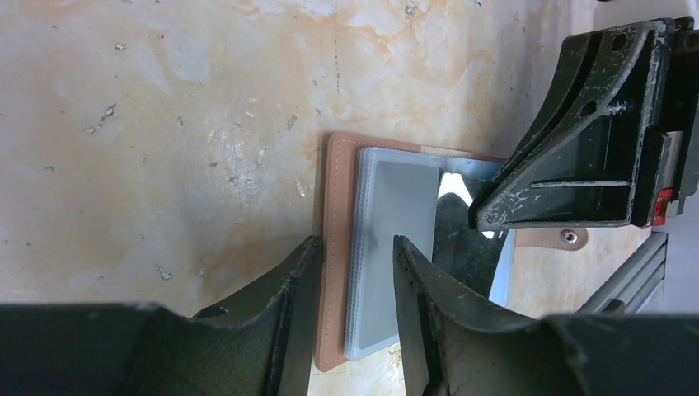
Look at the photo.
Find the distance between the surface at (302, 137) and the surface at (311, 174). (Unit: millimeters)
It's about 16 millimetres.
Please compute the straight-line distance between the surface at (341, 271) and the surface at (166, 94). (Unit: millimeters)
About 97 millimetres apart.
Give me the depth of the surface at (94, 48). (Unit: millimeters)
Estimated at 101 millimetres.
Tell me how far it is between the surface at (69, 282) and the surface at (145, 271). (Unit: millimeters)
Around 19 millimetres.
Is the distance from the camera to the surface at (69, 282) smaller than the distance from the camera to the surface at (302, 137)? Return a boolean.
true
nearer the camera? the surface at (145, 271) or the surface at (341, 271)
The surface at (145, 271) is closer.
